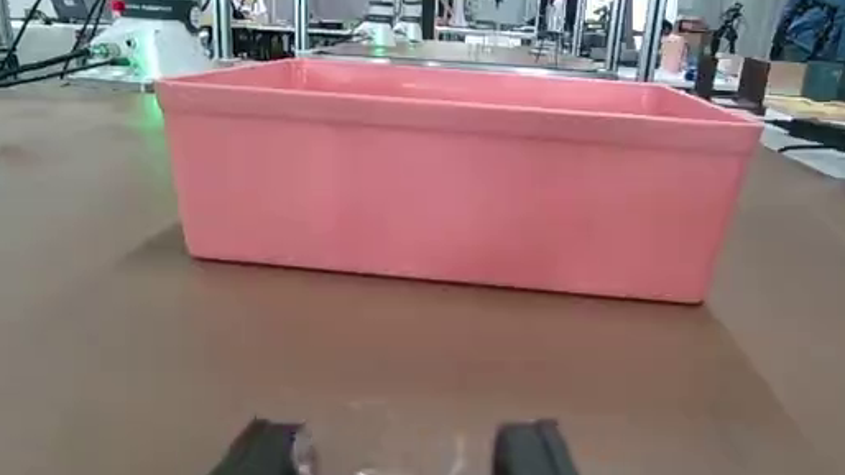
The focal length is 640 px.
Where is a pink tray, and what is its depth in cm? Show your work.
Pixel: (577, 184)
Edges: (169, 148), (735, 199)
Size in pixels = sqrt((735 - 169)**2 + (199 - 148)**2) = 568 px
True size ~ 30.0 cm
Depth = focal length * true size / size in pixels = 640 * 30.0 / 568 = 33.8 cm
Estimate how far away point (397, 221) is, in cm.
34.6
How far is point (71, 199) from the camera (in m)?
0.465
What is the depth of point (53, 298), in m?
0.311
